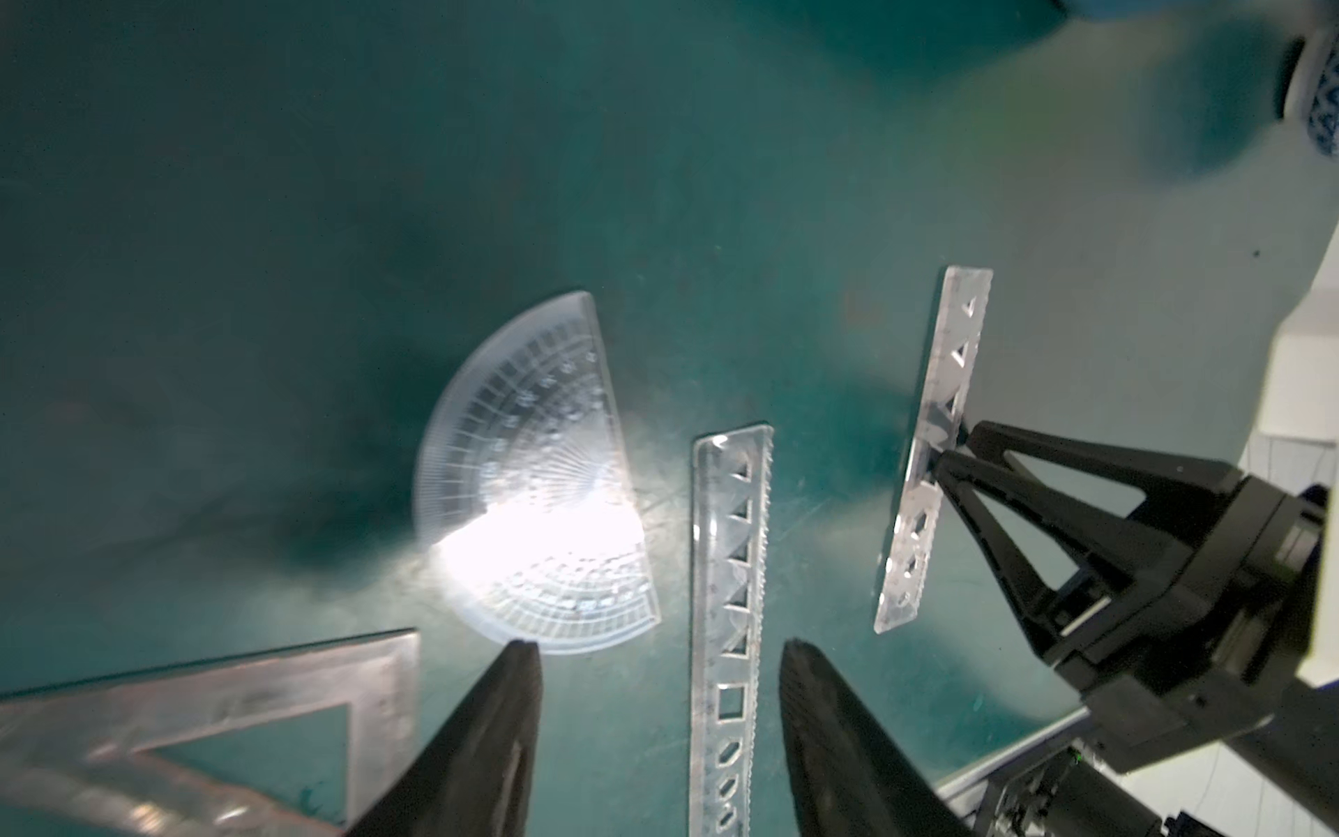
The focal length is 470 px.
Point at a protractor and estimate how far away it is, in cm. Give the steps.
Location: (536, 479)
Edge pixels: (488, 338), (557, 654)
Apparent size = sqrt((557 - 488)**2 + (654 - 338)**2) = 323 px
Physical size ~ 9.1 cm
Distance = focal length * physical size / apparent size = 470 * 9.1 / 323 = 13.2 cm
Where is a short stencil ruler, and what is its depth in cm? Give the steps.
Location: (949, 364)
Edge pixels: (891, 629), (969, 267)
Apparent size = sqrt((969 - 891)**2 + (629 - 267)**2) = 370 px
Physical size ~ 16.0 cm
Distance = focal length * physical size / apparent size = 470 * 16.0 / 370 = 20.3 cm
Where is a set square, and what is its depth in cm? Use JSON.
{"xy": [216, 697], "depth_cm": 10.3}
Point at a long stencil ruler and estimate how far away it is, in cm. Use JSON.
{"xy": [731, 579], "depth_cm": 16.9}
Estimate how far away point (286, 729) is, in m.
0.112
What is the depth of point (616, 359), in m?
0.128
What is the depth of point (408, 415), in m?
0.108
